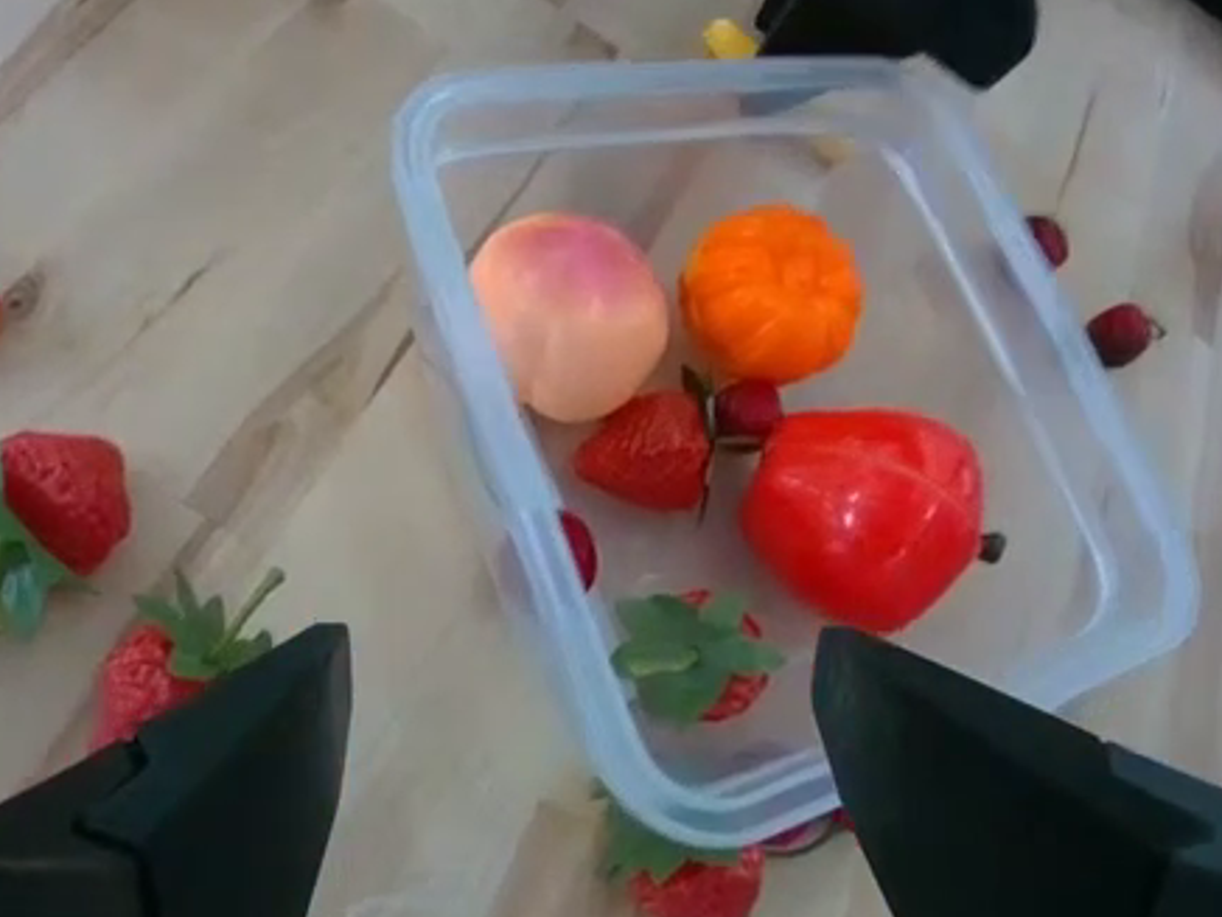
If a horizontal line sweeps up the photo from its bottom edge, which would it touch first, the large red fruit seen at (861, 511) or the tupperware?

the large red fruit

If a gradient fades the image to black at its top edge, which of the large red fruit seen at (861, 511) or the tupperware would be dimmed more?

the tupperware

